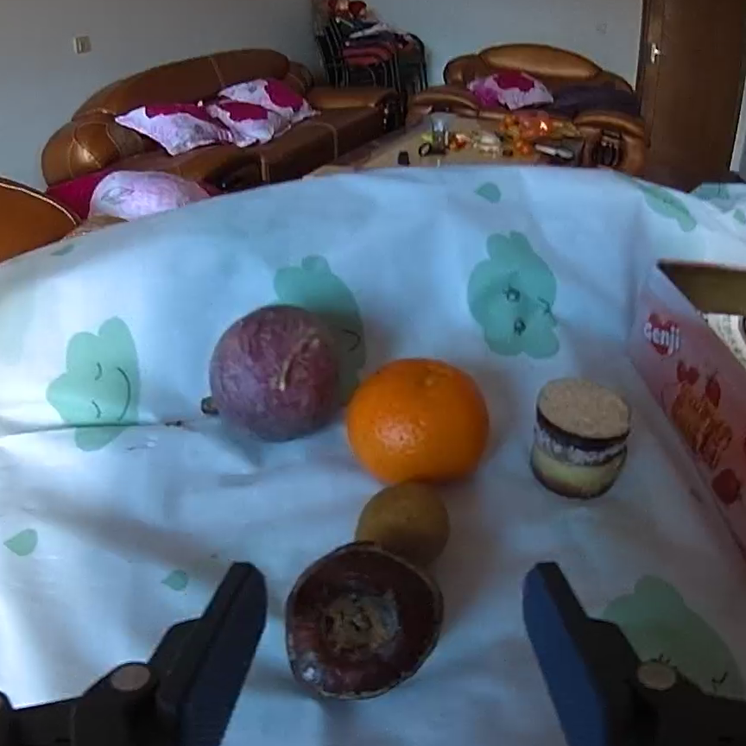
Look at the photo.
Measured across, the purple passion fruit at pixel [275, 372] comes to 1.9 inches.
In this photo, of the dark brown fruit at pixel [363, 622] and the purple passion fruit at pixel [275, 372], the one closer to the camera is the dark brown fruit.
In the real scene, the dark brown fruit at pixel [363, 622] and the round layered cake at pixel [583, 437] are separated by 3.5 inches, point to point.
The 3D distance between the small yellowish fruit at pixel [404, 521] and the purple passion fruit at pixel [275, 372] comes to 2.5 inches.
